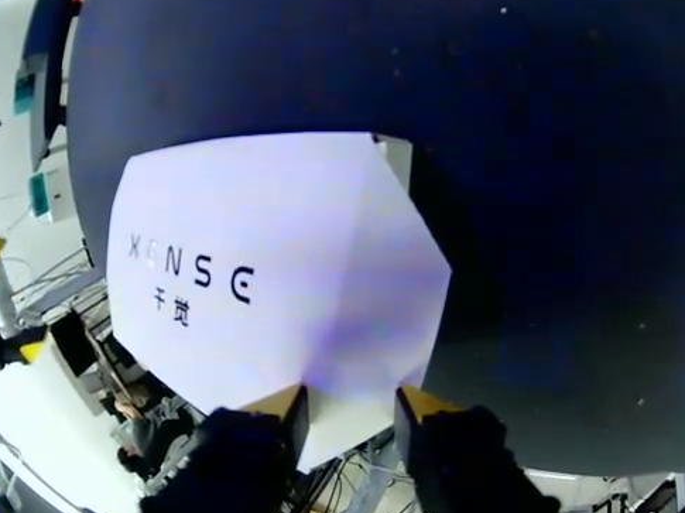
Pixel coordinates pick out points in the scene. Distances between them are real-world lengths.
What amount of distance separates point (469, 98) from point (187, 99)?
198 mm

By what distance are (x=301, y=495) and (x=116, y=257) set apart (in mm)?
1355

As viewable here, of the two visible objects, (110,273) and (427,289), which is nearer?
(427,289)

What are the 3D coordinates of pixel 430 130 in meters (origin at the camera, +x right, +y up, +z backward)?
(0.039, 0.058, -0.122)

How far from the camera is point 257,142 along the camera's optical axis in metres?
0.126

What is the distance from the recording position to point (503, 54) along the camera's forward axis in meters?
0.092

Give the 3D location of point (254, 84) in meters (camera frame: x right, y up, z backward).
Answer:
(-0.053, 0.106, -0.153)

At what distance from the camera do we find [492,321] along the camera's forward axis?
139mm

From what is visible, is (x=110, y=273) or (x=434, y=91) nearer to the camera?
(x=434, y=91)

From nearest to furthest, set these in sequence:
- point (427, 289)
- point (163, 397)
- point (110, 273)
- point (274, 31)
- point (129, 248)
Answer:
point (427, 289) < point (274, 31) < point (129, 248) < point (110, 273) < point (163, 397)

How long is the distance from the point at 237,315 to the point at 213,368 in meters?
0.040

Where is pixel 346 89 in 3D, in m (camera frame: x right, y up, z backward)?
(0.002, 0.084, -0.132)

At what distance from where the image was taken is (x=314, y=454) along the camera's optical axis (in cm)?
12.1

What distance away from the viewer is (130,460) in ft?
5.094

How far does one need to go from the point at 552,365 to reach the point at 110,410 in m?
3.515

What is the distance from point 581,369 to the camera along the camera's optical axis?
0.119m

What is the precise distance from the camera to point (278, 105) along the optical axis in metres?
0.152

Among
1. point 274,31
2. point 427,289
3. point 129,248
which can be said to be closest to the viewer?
point 427,289

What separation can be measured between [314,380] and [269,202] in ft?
0.254

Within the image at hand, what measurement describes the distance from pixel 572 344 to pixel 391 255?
0.378ft

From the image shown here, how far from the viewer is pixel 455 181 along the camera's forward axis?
0.125m

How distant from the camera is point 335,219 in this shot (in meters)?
0.109

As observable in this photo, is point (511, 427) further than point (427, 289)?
Yes
